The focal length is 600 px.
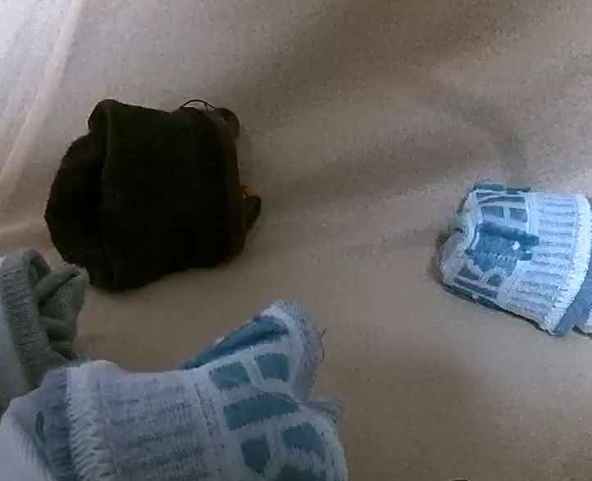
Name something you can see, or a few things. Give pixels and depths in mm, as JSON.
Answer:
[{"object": "blue-and-white sock", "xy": [174, 448], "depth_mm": 124}, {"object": "cream cloth", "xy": [419, 47], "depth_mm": 267}, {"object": "black sock", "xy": [148, 203], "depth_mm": 241}]

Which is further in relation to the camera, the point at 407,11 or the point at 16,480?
the point at 407,11

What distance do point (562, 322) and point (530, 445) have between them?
2.17 inches

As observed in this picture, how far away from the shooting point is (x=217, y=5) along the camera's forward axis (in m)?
0.286

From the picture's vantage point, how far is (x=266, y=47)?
0.925ft

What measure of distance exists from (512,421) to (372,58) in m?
0.169

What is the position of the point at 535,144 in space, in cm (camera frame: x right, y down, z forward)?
(10.5, -4.5, 25.4)

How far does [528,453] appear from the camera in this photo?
0.576 ft

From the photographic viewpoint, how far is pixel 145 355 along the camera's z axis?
0.211m

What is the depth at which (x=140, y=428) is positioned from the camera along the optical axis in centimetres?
12.4

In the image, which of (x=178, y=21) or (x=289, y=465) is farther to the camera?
(x=178, y=21)

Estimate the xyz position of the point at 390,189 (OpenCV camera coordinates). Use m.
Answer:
(0.042, -0.023, 0.269)

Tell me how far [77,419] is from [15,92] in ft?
0.783

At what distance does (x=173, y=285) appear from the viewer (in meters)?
0.252

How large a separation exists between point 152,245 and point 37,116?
0.375 feet

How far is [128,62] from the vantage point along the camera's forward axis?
11.55 inches

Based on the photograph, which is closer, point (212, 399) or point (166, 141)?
point (212, 399)

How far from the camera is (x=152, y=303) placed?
241mm
